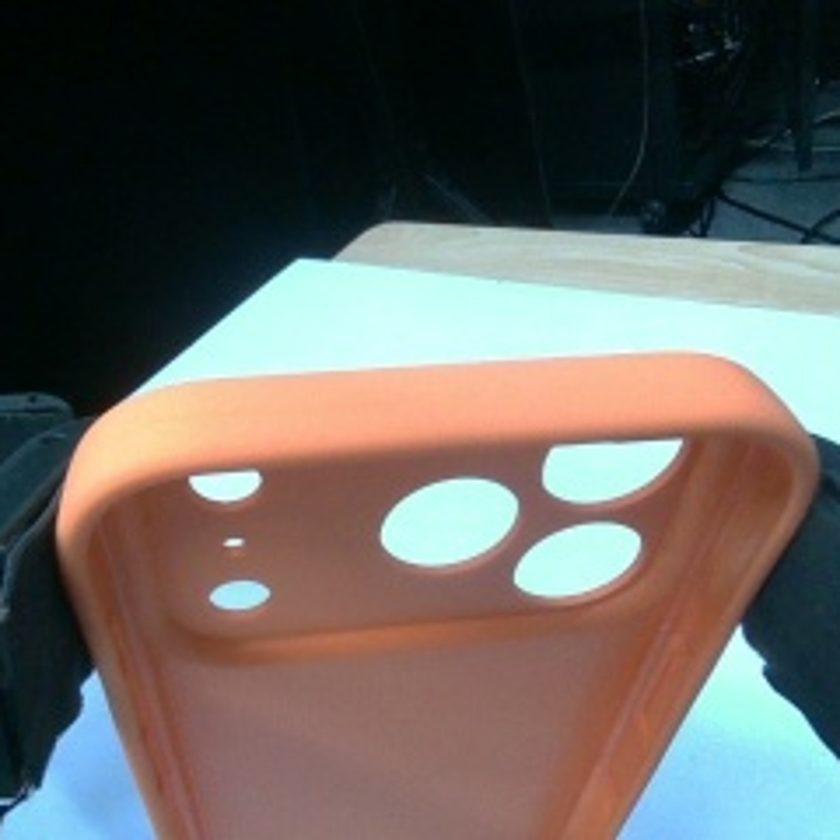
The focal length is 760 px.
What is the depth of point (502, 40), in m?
1.333
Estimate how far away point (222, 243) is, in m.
1.334
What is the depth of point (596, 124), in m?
1.490
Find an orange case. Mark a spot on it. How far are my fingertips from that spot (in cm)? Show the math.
Where the fingertips would meet: pixel (401, 462), depth: about 11.2 cm
Orange case: pixel (411, 705), depth: about 9.5 cm
Forward = object depth - fingertip depth = 9.5 - 11.2 = -1.7 cm
Right of the fingertips: about 0.0 cm
Down from the fingertips: about 2.9 cm
Total distance = sqrt(forward^2 + right^2 + down^2) = sqrt((-1.7)^2 + 0.0^2 + 2.9^2) = 3.4 cm
